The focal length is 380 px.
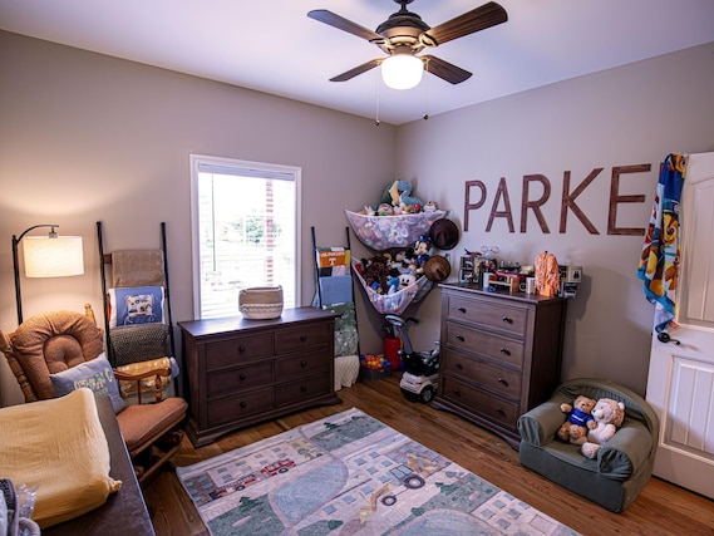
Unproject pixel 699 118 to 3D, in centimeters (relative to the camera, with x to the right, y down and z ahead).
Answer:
(211, -92, 232)

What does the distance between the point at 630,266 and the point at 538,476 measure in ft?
5.02

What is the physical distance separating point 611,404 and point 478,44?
7.92 ft

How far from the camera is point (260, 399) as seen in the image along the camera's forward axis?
2991mm

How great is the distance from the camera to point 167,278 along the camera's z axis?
2.99 m

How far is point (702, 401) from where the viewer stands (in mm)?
2250

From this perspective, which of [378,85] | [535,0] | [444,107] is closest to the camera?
[535,0]

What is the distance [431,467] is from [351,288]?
1.87 m

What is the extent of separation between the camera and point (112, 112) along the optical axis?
105 inches

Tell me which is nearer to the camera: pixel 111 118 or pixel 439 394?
pixel 111 118

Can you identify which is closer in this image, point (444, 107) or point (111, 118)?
point (111, 118)

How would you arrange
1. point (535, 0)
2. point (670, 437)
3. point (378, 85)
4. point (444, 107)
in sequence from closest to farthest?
point (535, 0)
point (670, 437)
point (378, 85)
point (444, 107)

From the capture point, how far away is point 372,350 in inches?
168

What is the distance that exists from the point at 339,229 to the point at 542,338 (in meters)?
2.14

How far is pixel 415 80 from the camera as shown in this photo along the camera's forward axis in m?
1.92

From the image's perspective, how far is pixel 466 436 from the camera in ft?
9.48

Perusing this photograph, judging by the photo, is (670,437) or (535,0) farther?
(670,437)

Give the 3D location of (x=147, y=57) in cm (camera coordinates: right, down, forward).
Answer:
(-145, -146, 265)

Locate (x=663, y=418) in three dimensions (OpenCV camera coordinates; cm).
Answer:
(193, 95, 238)

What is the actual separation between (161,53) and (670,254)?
11.5 ft

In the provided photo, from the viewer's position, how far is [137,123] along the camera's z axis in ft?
9.09

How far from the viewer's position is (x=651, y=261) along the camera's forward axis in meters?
2.30

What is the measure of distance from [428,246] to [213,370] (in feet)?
7.46
